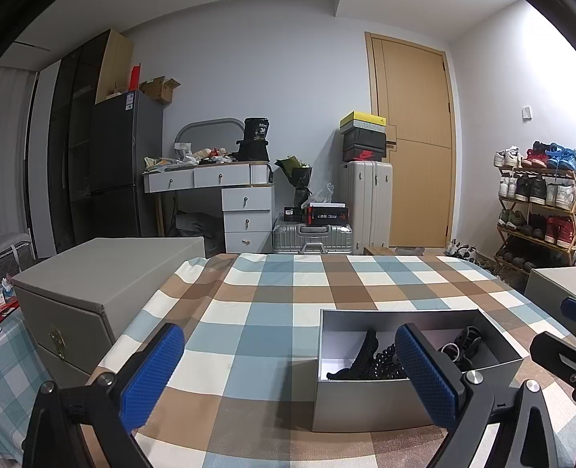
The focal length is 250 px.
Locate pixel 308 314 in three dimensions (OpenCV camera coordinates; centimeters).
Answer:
(2.8, 11.2, 33.5)

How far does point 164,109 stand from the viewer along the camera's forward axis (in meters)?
1.89

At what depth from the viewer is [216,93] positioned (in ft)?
6.14

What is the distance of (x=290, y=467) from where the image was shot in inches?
4.52

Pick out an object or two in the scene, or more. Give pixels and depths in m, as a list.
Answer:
- silver open box (374,408): 0.135 m
- grey drawer chest (88,287): 0.290 m

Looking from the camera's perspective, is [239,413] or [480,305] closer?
[239,413]

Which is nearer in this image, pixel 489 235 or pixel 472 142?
pixel 489 235

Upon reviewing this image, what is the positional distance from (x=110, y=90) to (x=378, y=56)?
2.46m

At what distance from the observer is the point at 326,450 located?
129mm

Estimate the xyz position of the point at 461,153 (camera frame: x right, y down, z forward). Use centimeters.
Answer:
(171.8, -85.0, 193.4)

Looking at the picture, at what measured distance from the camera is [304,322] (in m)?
0.32

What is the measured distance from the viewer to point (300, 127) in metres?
1.95

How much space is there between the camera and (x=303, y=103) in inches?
74.73

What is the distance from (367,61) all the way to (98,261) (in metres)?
2.44

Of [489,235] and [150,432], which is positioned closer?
[150,432]

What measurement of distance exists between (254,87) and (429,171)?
1753mm

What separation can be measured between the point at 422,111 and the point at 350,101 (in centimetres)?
71.8

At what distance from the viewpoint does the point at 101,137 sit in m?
1.48
